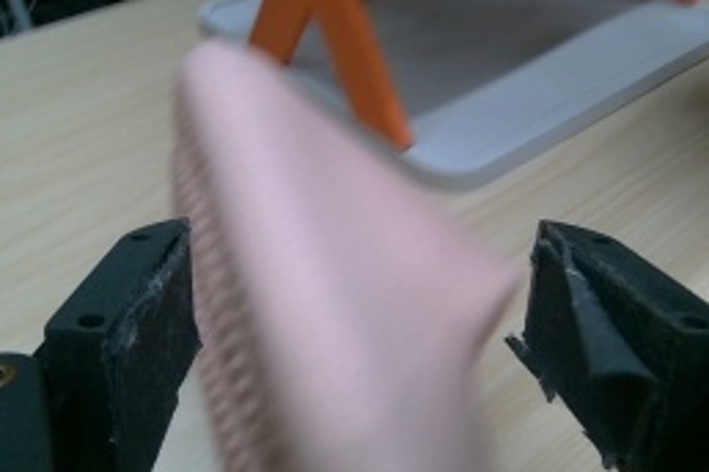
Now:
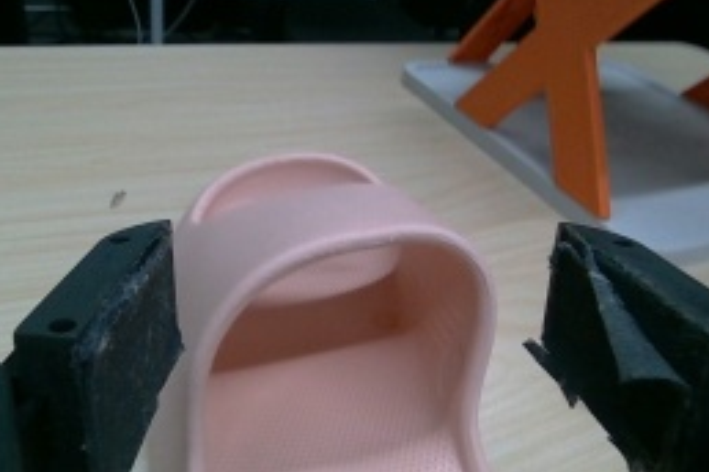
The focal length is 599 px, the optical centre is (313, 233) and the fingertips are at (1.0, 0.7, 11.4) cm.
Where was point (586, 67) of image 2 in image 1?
out of view
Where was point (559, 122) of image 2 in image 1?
[336, 43]
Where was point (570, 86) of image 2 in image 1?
out of view
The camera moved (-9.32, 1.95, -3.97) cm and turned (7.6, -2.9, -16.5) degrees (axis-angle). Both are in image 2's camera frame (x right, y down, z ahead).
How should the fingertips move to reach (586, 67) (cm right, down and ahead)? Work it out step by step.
Same point in image 1: out of view, so can't triangulate
Estimated depth ≈ 31.5 cm
Right of the camera ≈ 14.5 cm
Down from the camera ≈ -8.8 cm
Offset = (right, down, depth) - fingertips = (14.5, -8.8, 31.5) - (1.0, 0.7, 11.4) = (13.5, -9.5, 20.1) cm
Between the fingers? no
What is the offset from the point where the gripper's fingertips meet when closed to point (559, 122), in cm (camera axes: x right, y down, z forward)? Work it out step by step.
Same point in image 1: (336, 43)
Lens distortion: small
Without the rotation = (336, 43) rotated by (-7.6, 2.9, 16.5) degrees = (405, 144)
Shift in x = 405 - 559 = -154 px
Pixels from centre = 405 - 313 = 92 px
Depth = (focal length · move right - pixels from centre · move ahead) / shift = (599 · (-9.32) - 92 · (-3.97)) / (-154) = (-5582.68 - (-365.24)) / (-154) = -5217.44 / (-154) = 33.9 cm
Right of the camera = (x - centre x) · depth / focal length = (559 - 313) · 33.9 / 599 = 13.9 cm
Down from the camera = (y - centre y) · depth / focal length = (122 - 233) · 33.9 / 599 = -6.3 cm
Offset = (right, down, depth) - fingertips = (13.9, -6.3, 33.9) - (1.0, 0.7, 11.4) = (12.9, -7.0, 22.5) cm
Between the fingers? no
